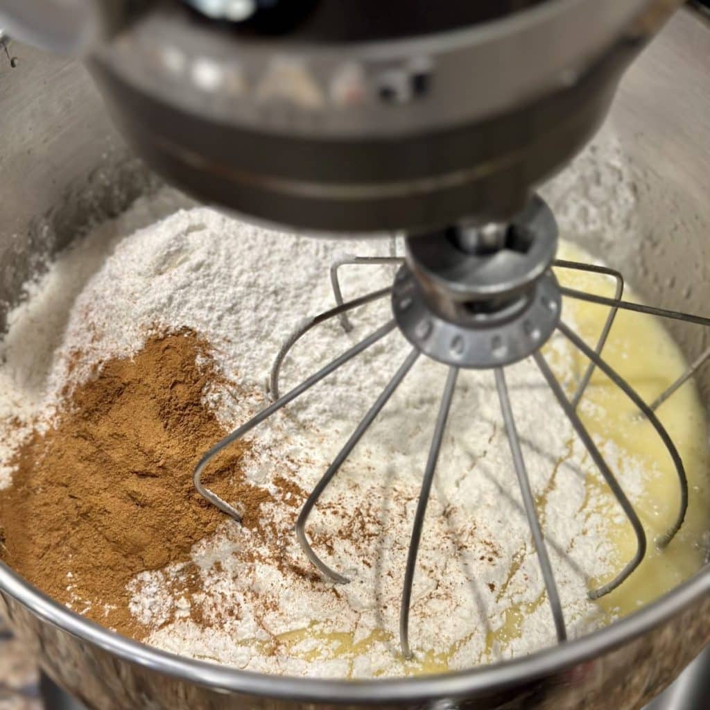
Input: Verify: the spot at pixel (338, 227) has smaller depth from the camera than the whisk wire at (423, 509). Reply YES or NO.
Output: YES
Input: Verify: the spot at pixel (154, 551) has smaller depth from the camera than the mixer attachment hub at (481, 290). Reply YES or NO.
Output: NO
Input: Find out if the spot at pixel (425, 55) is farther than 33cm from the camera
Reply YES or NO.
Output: NO
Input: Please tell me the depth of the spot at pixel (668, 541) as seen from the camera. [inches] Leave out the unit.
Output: 19.3
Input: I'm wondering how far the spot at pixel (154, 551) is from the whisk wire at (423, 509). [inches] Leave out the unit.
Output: 5.0
